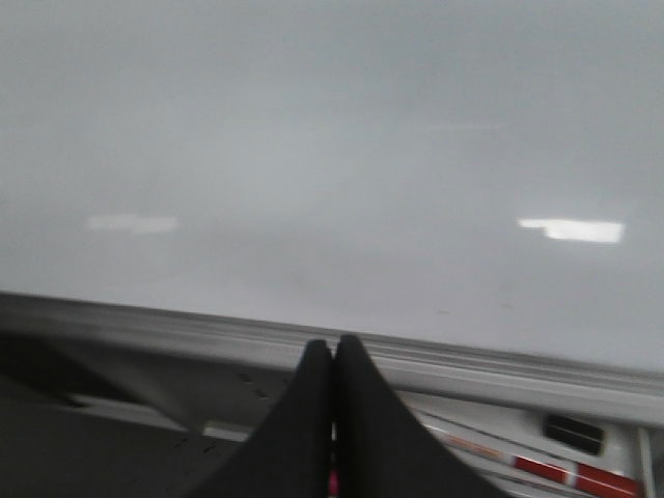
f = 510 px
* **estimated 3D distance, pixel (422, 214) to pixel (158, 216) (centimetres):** 11
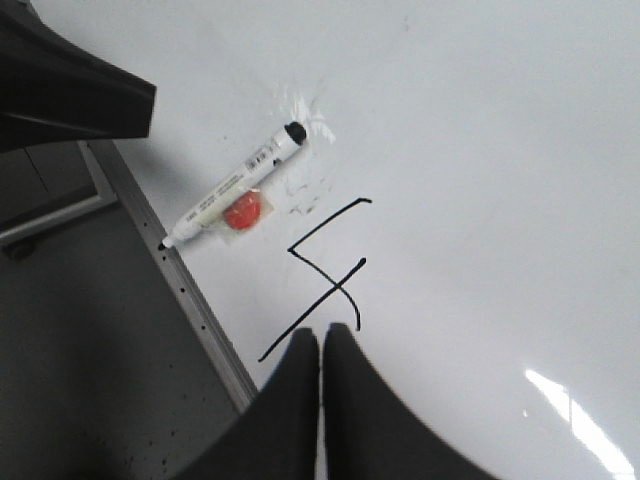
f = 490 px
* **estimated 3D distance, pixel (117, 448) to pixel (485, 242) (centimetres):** 111
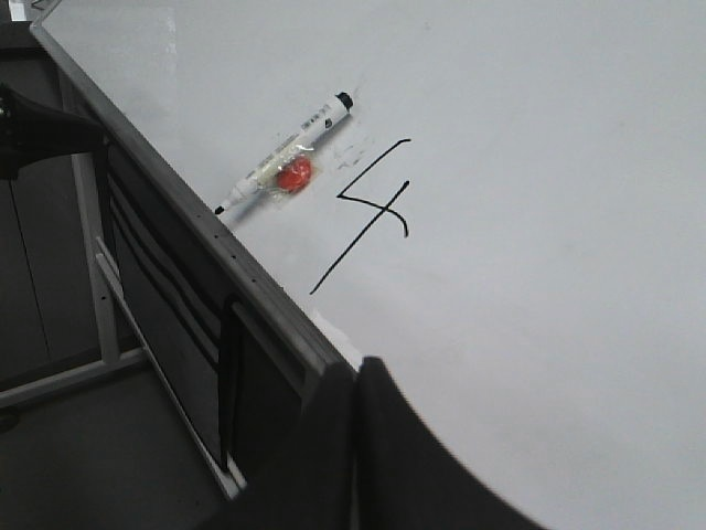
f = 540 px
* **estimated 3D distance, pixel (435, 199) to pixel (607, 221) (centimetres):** 10
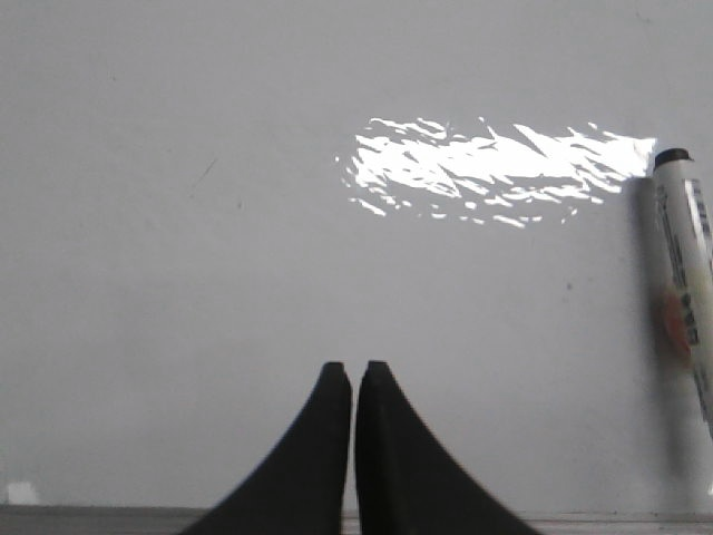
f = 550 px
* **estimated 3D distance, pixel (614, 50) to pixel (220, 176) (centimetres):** 19
